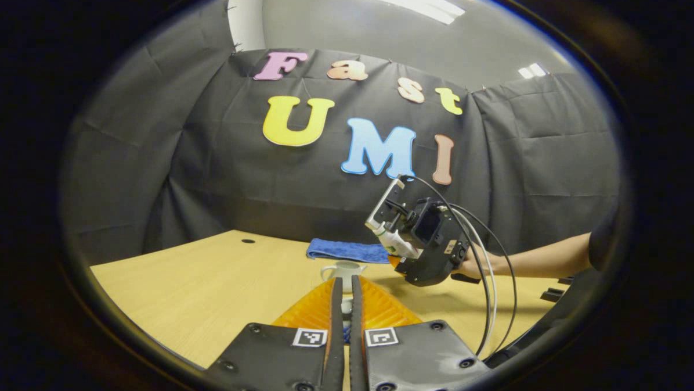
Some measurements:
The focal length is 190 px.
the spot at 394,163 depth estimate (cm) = 94
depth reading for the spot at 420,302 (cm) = 34
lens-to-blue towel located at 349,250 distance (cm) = 71
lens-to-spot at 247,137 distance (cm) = 81
